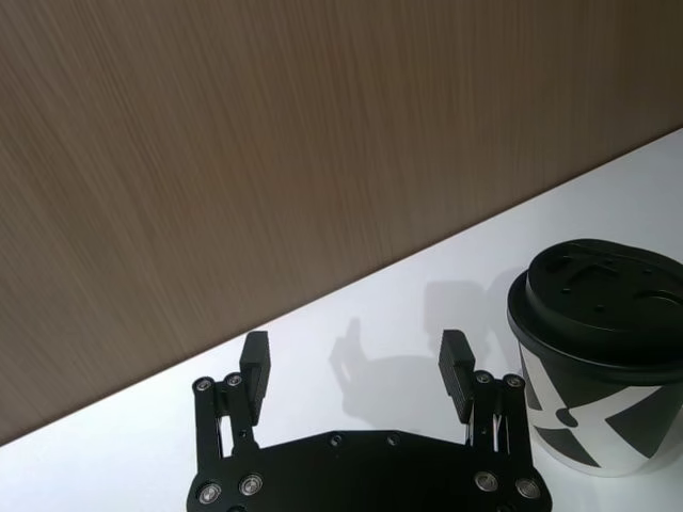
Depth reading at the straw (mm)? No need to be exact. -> not in view
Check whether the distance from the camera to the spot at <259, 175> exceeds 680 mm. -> no
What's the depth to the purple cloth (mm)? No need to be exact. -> no purple cloth in view
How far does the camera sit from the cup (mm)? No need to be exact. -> 173 mm
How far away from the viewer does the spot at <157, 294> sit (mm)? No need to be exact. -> 354 mm
